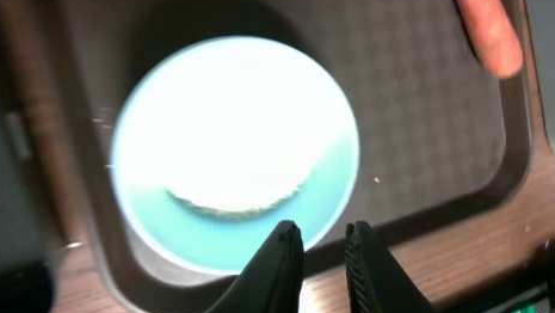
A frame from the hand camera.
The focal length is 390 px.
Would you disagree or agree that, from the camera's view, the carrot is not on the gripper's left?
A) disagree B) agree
B
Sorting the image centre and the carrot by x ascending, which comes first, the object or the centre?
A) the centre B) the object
A
